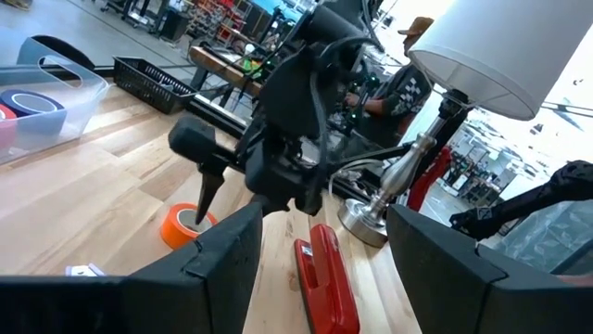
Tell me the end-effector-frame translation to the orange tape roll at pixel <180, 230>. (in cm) left by 14.3, down by 12.2 and forward by 19.3
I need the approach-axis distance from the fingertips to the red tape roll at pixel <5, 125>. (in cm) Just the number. 17.9
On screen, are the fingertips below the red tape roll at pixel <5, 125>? yes
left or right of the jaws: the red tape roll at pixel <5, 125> left
